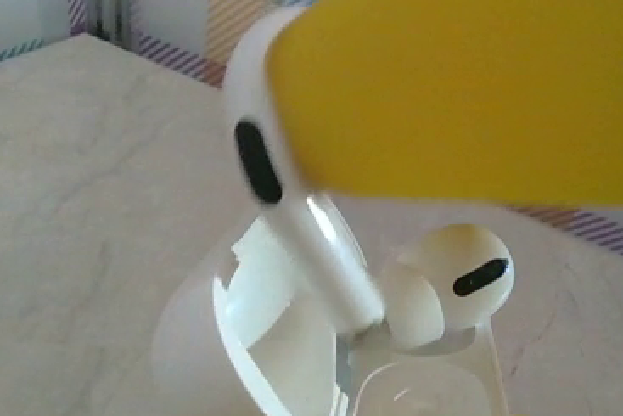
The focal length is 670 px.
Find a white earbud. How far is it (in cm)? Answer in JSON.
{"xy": [452, 279], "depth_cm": 9.2}
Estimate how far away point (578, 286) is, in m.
0.54
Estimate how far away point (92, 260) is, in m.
0.44
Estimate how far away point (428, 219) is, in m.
0.57
